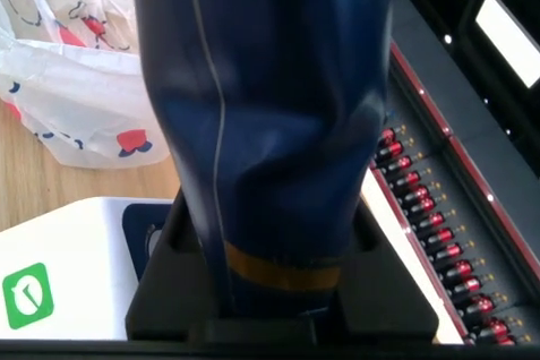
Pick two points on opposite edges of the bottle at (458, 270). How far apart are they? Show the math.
Real size ≈ 25.9 cm
Edges: (441, 280), (480, 258)
Apparent size = √((480 − 441)² + (280 − 258)²) = 45 px
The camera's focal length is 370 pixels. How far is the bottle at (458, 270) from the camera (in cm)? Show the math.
Depth = focal length × real size ÷ apparent size = 370 × 25.9 ÷ 45 = 213.0 cm
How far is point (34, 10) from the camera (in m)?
0.25
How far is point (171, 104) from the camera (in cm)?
5.3
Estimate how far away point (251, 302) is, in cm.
6.5
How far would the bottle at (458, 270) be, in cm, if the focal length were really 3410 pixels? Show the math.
Depth = focal length × real size ÷ apparent size = 3410 × 25.9 ÷ 45 = 1962.6 cm
